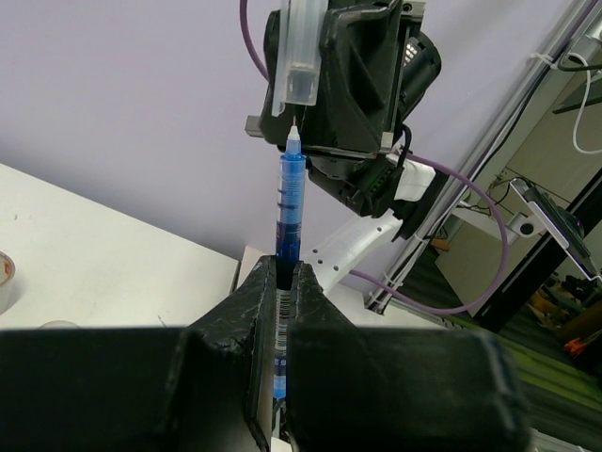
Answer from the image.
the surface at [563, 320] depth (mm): 4098
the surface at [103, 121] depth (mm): 639
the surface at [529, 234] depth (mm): 717
